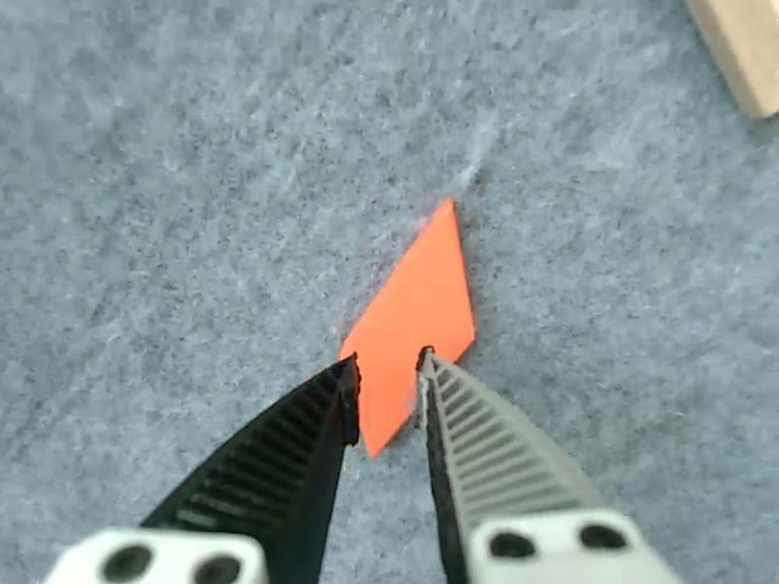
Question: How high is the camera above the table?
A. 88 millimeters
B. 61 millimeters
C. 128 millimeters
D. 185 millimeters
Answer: C

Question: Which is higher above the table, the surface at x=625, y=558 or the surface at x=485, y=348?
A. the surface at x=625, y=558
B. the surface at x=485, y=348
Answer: A

